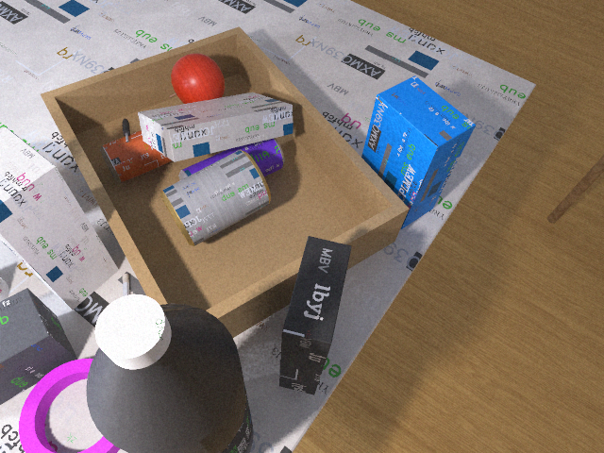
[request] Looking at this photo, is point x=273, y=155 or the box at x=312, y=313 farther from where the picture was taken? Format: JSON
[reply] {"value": "point x=273, y=155"}
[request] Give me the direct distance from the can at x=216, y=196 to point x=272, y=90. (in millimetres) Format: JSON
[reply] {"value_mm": 244}
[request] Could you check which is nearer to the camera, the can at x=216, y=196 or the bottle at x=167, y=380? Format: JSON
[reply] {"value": "bottle"}
